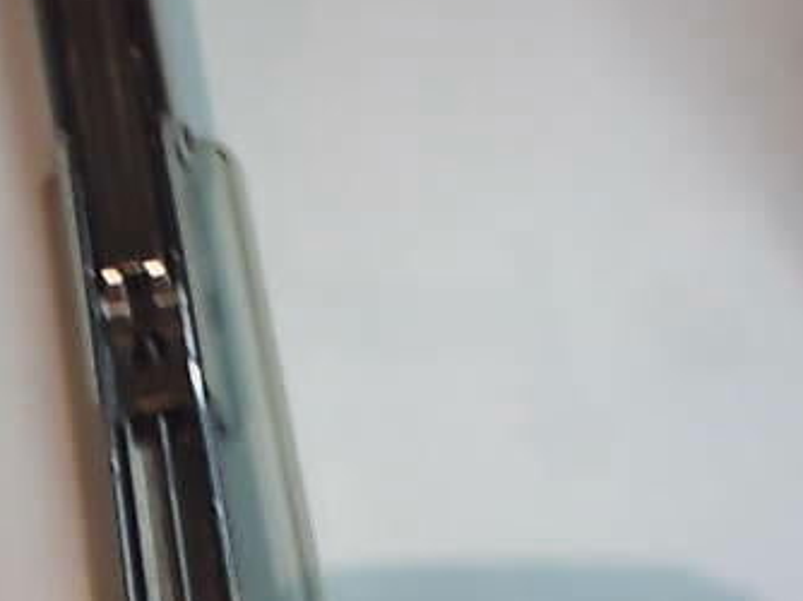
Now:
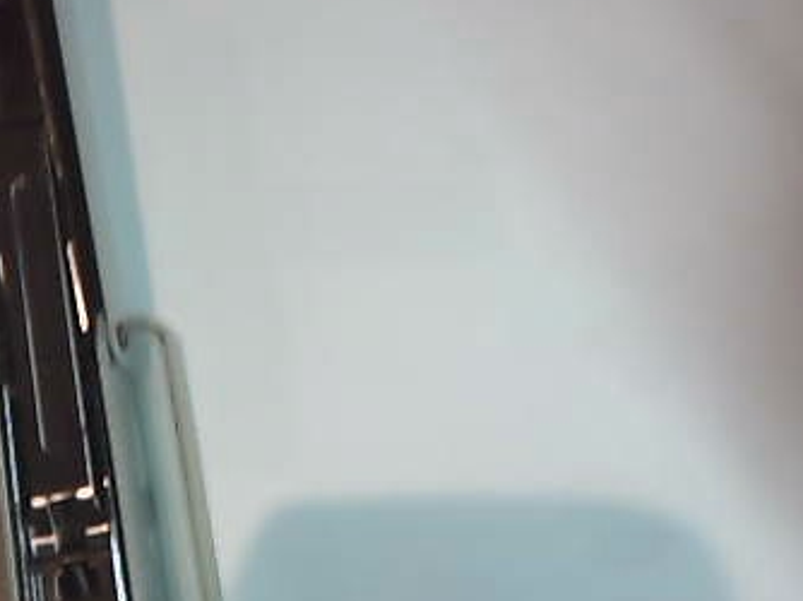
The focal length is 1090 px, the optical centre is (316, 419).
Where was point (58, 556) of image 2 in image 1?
[131, 326]
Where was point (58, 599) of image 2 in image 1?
[132, 366]
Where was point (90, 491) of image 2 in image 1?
[160, 265]
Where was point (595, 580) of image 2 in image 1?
[656, 384]
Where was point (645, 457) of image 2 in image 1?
[704, 268]
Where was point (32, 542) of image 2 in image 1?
[106, 309]
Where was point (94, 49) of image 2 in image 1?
out of view
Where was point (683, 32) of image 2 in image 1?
out of view
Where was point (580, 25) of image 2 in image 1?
out of view
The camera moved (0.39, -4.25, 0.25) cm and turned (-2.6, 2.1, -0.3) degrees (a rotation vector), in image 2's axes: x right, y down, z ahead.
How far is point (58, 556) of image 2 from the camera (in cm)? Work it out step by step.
Match in image 1: (131, 326)
Lens distortion: small
Without the rotation = (131, 326) rotated by (2.6, -2.1, 0.3) degrees = (89, 274)
Parallax in y = 274 - 556 = -282 px
Pixels from centre = 274 - 419 = -145 px
Depth = (focal length * move down - pixels from centre * move ahead) / parallax = (1090 * (-4.25) - (-145) * 0.25) / (-282) = (-4632.5 - (-36.25)) / (-282) = -4596.25 / (-282) = 16.3 cm
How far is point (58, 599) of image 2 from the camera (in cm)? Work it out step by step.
Match in image 1: (132, 366)
Lens distortion: small
Without the rotation = (132, 366) rotated by (2.6, -2.1, 0.3) degrees = (90, 315)
Parallax in y = 315 - 599 = -284 px
Pixels from centre = 315 - 419 = -104 px
Depth = (focal length * move down - pixels from centre * move ahead) / parallax = (1090 * (-4.25) - (-104) * 0.25) / (-284) = (-4632.5 - (-26)) / (-284) = -4606.5 / (-284) = 16.2 cm
